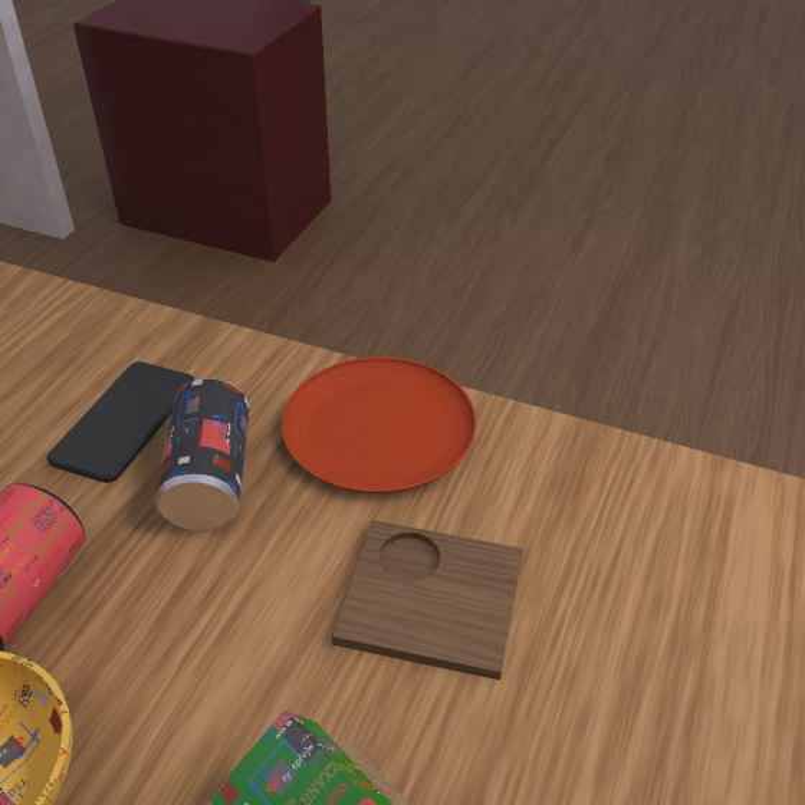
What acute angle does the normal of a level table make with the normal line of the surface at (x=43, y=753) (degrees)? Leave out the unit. 36
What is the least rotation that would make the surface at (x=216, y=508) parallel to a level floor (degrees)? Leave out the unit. 90
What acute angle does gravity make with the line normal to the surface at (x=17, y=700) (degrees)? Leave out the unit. 46
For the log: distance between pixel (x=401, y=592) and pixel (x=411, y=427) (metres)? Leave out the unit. 0.190
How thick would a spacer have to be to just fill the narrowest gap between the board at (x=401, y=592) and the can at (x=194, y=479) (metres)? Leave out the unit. 0.104
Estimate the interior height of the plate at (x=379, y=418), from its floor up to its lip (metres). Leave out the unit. 0.011
